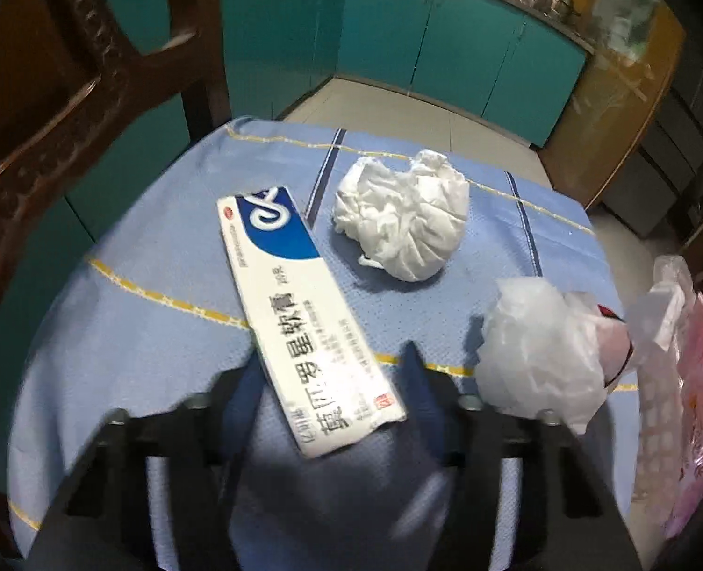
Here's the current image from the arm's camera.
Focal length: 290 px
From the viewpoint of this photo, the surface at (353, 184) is 5 in away.
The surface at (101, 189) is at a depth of 13 in.
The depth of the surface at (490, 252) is 7 in.
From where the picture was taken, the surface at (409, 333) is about 5 in away.
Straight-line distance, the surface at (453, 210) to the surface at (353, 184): 2 in.
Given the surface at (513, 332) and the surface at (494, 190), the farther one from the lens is the surface at (494, 190).
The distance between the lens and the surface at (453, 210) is 5 in.
